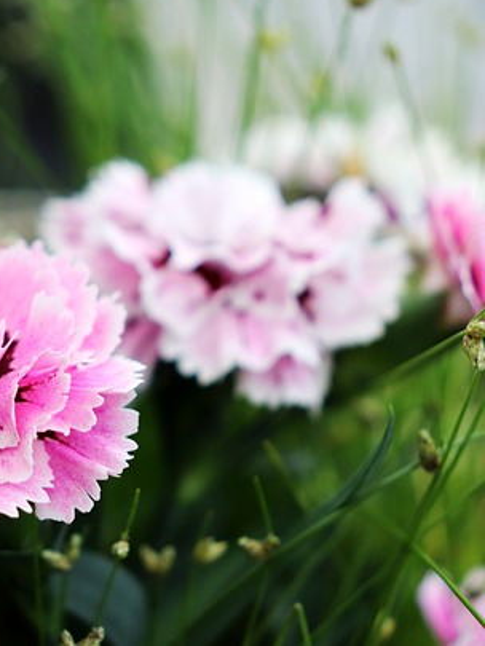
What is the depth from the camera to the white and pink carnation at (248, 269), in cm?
48.6
